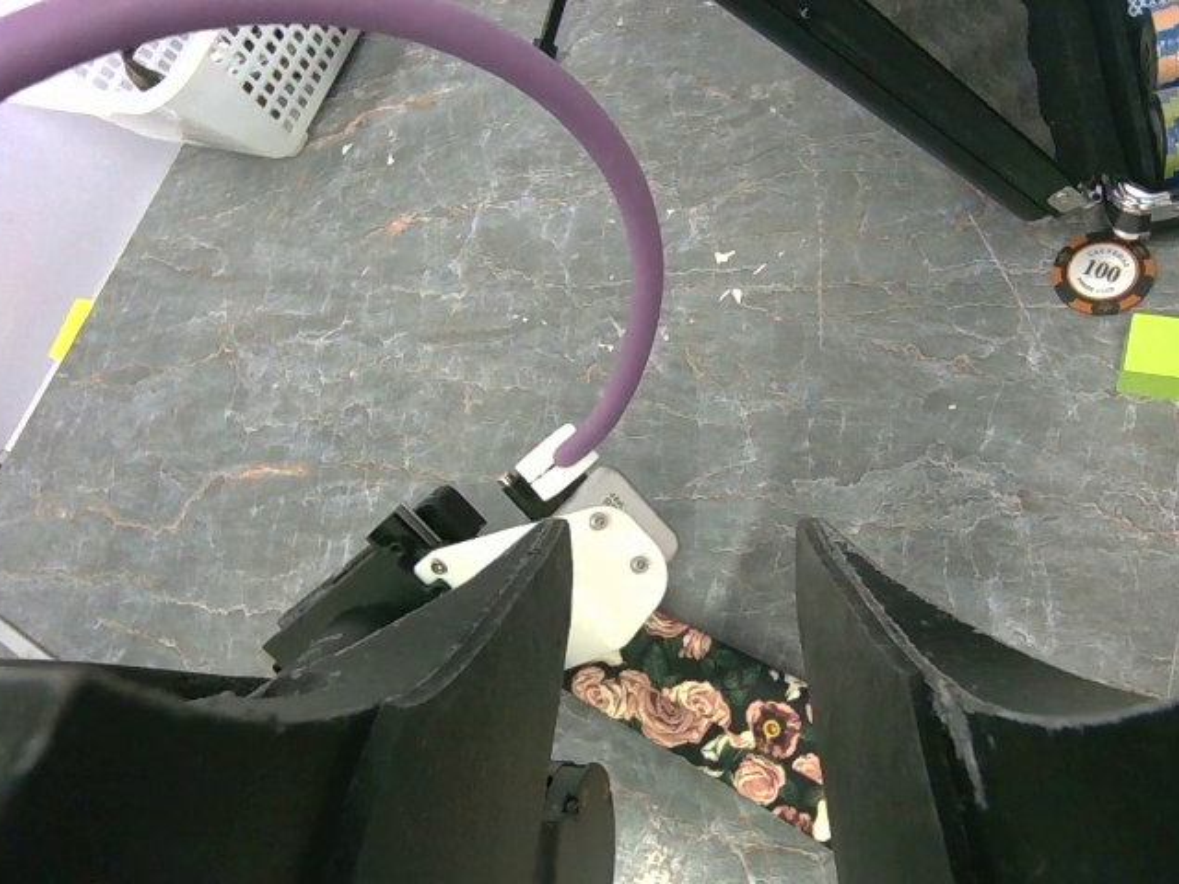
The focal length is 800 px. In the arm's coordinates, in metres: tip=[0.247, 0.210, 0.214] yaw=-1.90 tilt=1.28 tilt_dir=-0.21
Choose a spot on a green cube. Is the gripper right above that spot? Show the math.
Green cube: pixel (1163, 350)
Going straight down, the gripper lands at: (861, 653)
Offset right in the image ≈ 0.126 m
Offset up in the image ≈ 0.105 m
Image right, in the arm's axes = (cos(yaw), sin(yaw)) = (cos(-1.90), sin(-1.90)) = (-0.323, -0.946)
Image up, in the arm's axes = (-sin(yaw), cos(yaw)) = (0.946, -0.323)
Move = offset right × image right + offset up × image up = 0.126 × (-0.323, -0.946) + 0.105 × (0.946, -0.323) = (0.059, -0.153) m
New position = tip + move = (0.247, 0.210) + (0.059, -0.153) = (0.306, 0.057) m
Distance to move = √(0.059² + (-0.153)²) = 0.164 m
Lined up (within 0.02 m)? 0.164 ≥ 0.02, so no
